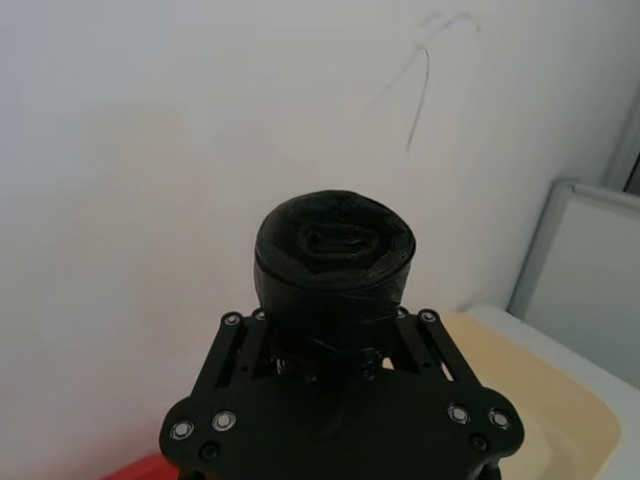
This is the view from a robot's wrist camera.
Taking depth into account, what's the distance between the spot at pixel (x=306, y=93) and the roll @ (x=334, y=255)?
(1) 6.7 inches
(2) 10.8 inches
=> 2
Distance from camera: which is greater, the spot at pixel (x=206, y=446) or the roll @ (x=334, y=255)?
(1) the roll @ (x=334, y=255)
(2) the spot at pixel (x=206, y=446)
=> 1
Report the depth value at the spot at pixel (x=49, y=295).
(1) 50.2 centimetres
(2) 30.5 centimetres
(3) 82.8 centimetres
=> 2
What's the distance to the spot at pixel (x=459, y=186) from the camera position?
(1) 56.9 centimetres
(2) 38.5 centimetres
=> 1
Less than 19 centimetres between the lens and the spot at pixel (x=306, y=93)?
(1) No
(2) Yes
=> 1
